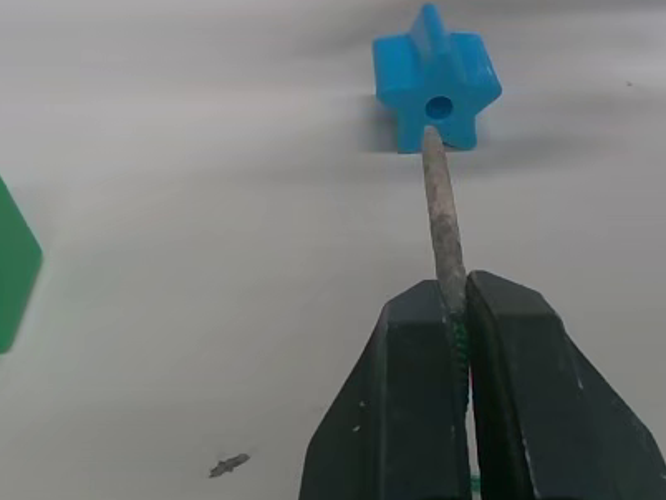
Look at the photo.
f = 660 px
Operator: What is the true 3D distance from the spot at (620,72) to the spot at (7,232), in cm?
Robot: 18 centimetres.
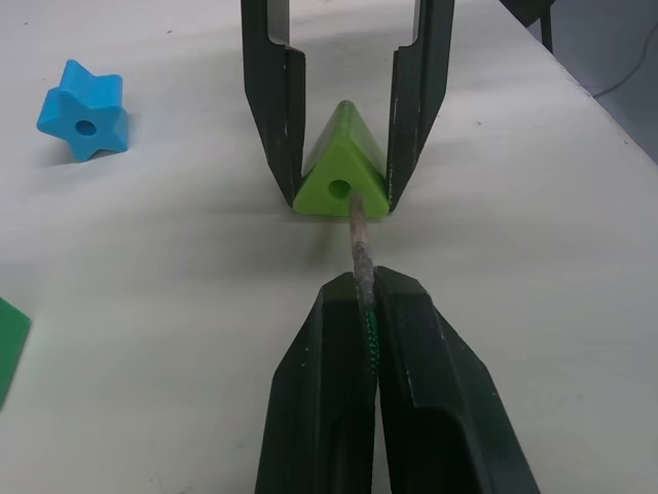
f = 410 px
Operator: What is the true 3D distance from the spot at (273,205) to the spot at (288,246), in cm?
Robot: 2 centimetres.
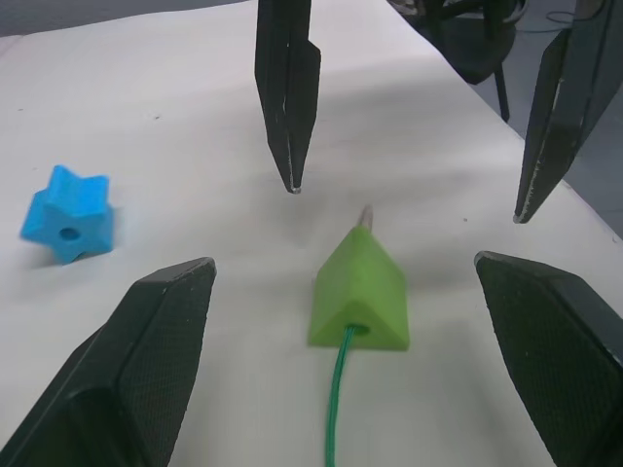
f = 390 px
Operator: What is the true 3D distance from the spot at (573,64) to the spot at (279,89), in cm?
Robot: 8 centimetres.
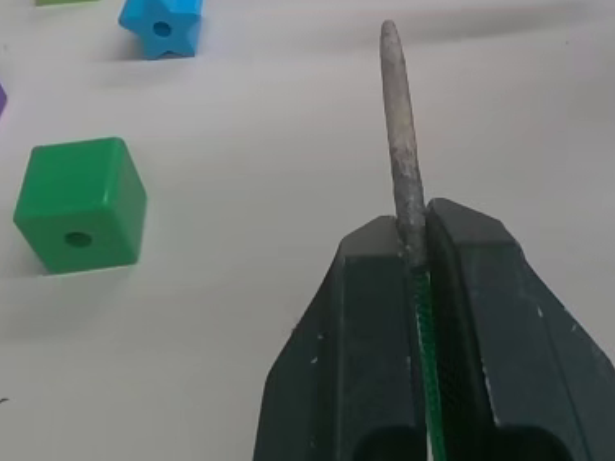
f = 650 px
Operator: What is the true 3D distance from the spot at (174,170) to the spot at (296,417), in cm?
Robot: 18 centimetres.
